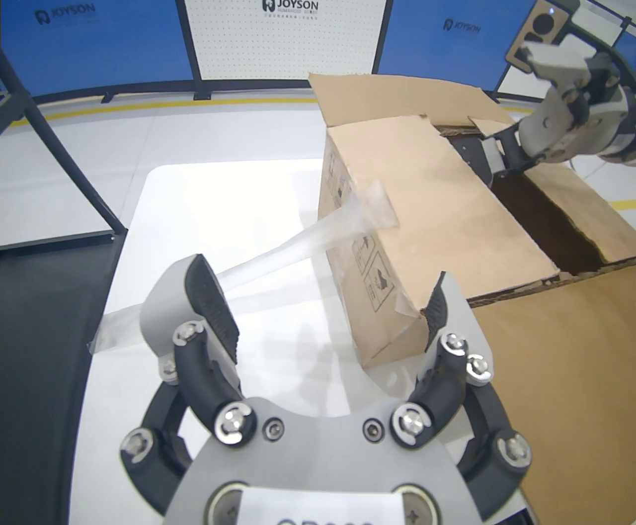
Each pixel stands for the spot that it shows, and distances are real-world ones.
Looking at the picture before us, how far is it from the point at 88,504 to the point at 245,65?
2404 millimetres

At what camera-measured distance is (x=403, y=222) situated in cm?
18.8

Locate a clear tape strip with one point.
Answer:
[307,238]

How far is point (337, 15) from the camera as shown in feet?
5.408

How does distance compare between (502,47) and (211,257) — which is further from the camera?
(502,47)

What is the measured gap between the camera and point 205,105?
1796 mm

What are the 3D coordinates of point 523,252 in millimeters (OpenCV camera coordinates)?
(150, -8, 173)

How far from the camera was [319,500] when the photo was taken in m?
0.045

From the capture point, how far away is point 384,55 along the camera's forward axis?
1.943 m

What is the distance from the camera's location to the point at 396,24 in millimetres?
1765

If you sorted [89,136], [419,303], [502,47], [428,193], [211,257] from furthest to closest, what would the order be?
1. [502,47]
2. [89,136]
3. [211,257]
4. [428,193]
5. [419,303]

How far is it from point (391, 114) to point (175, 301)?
0.310m

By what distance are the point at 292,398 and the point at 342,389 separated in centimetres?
5.5

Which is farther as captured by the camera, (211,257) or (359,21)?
(359,21)

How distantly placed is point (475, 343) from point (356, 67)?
255.6cm

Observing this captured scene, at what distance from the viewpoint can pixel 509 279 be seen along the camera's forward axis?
0.530ft

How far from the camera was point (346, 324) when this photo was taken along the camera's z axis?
306mm

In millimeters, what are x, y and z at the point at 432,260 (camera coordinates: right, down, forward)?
(78, -2, 169)
